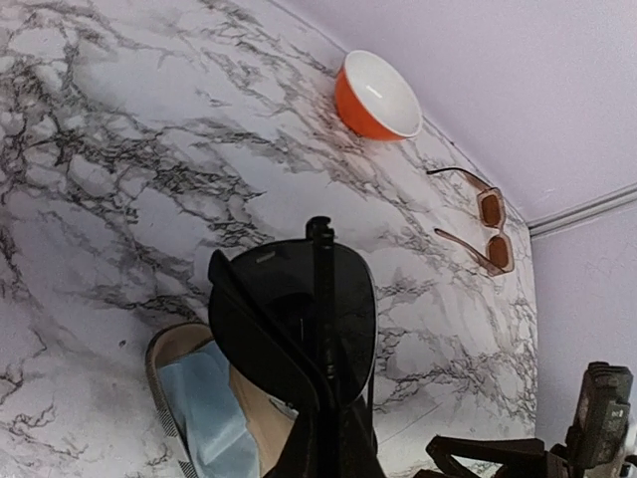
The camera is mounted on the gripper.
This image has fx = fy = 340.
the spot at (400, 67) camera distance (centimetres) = 45.8
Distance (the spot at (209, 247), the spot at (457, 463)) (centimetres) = 23.5
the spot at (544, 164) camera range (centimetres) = 55.2
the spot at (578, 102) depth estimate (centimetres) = 41.4
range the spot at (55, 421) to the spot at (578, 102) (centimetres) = 73.1
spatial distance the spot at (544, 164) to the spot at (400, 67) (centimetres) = 34.9
